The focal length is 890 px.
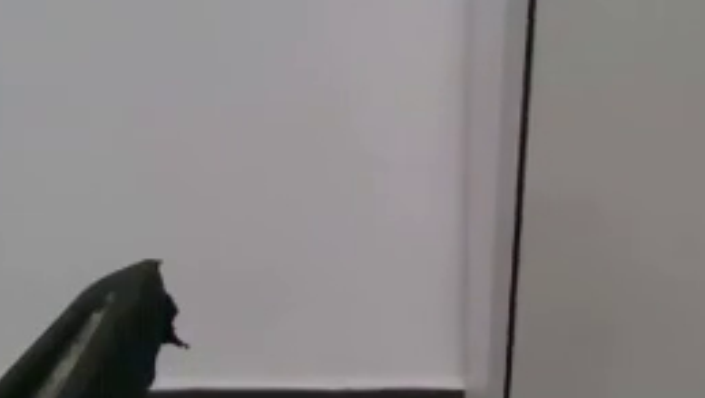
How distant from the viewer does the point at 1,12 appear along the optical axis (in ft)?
1.531

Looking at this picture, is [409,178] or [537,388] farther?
[409,178]

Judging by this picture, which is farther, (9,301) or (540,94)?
(9,301)

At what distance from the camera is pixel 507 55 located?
0.868ft

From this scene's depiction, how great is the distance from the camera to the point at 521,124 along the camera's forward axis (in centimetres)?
27.9

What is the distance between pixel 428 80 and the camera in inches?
18.33

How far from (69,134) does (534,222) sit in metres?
0.292

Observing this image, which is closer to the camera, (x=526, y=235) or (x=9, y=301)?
(x=526, y=235)

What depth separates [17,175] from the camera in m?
0.505

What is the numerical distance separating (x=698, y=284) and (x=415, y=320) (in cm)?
25.1

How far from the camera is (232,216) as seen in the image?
509 mm

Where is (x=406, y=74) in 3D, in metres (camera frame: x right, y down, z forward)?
(0.029, -0.062, 0.465)

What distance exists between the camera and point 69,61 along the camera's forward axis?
47.5 centimetres

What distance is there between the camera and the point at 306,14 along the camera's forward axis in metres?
0.456

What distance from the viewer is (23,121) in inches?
19.33

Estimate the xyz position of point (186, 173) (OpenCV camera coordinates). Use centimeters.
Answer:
(-8.9, -1.3, 49.9)

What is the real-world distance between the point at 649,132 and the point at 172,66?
27.3 cm

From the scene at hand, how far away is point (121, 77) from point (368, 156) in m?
0.132

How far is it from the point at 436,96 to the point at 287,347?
0.184 metres

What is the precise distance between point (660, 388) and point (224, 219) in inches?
10.59

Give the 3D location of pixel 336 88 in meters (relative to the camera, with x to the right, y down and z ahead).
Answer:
(-0.007, -0.055, 0.472)
